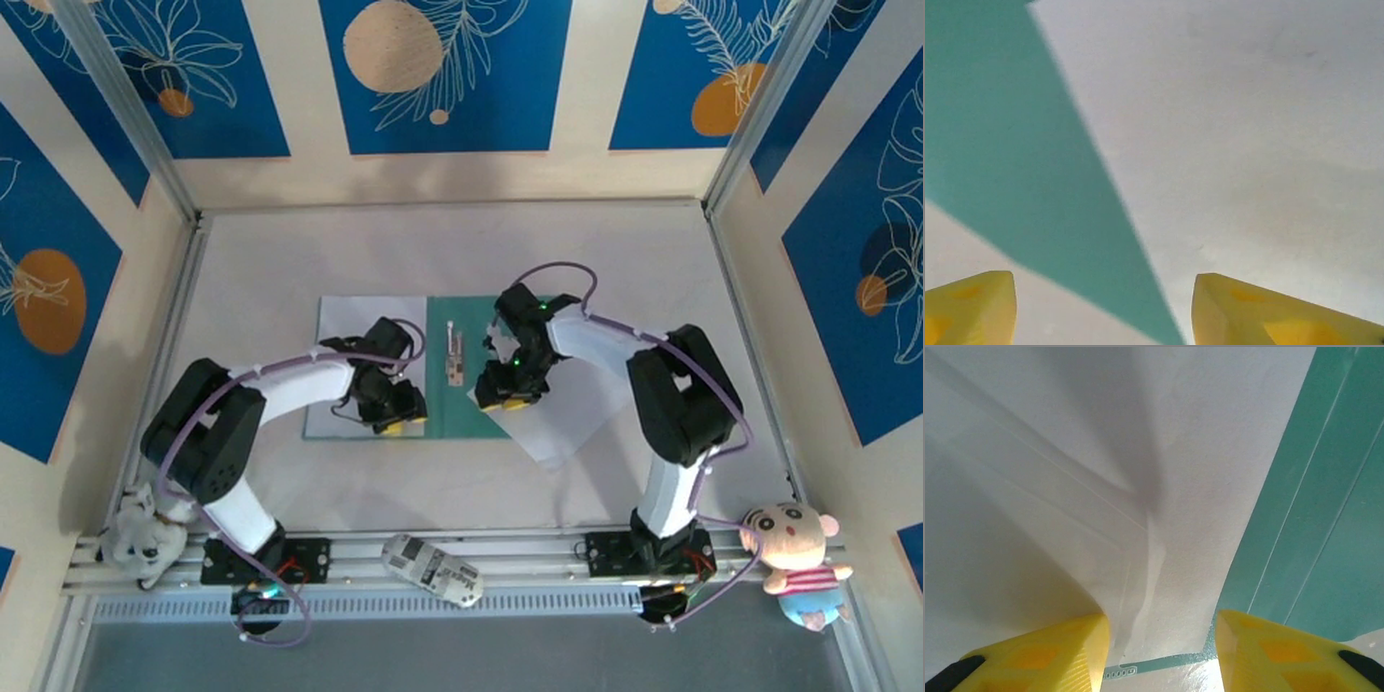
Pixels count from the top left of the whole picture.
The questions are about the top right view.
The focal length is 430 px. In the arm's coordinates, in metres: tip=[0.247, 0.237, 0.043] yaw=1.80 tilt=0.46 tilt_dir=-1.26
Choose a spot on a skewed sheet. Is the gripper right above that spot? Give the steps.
Skewed sheet: pixel (1273, 75)
Going straight down, the gripper lands at: (1153, 213)
Offset right in the image ~ 0.024 m
Offset up in the image ~ 0.045 m
Image right, in the arm's axes = (cos(yaw), sin(yaw)) = (cos(1.80), sin(1.80)) = (-0.227, 0.974)
Image up, in the arm's axes = (-sin(yaw), cos(yaw)) = (-0.974, -0.227)
Move = offset right * image right + offset up * image up = 0.024 * (-0.227, 0.974) + 0.045 * (-0.974, -0.227) = (-0.049, 0.013) m
New position = tip + move = (0.247, 0.237) + (-0.049, 0.013) = (0.198, 0.250) m
Length of the move = sqrt((-0.049)**2 + 0.013**2) = 0.051 m
Lined up (within 0.02 m)? 0.051 >= 0.02, so no
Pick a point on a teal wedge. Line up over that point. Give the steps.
Teal wedge: pixel (971, 97)
Going straight down, the gripper lands at: (1153, 213)
Offset right in the image ~ -0.060 m
Offset up in the image ~ 0.024 m
Image right, in the arm's axes = (cos(yaw), sin(yaw)) = (cos(1.80), sin(1.80)) = (-0.227, 0.974)
Image up, in the arm's axes = (-sin(yaw), cos(yaw)) = (-0.974, -0.227)
Move = offset right * image right + offset up * image up = -0.060 * (-0.227, 0.974) + 0.024 * (-0.974, -0.227) = (-0.010, -0.064) m
New position = tip + move = (0.247, 0.237) + (-0.010, -0.064) = (0.237, 0.173) m
Length of the move = sqrt((-0.010)**2 + (-0.064)**2) = 0.065 m
Already lined up (within 0.02 m)? 0.065 >= 0.02, so no
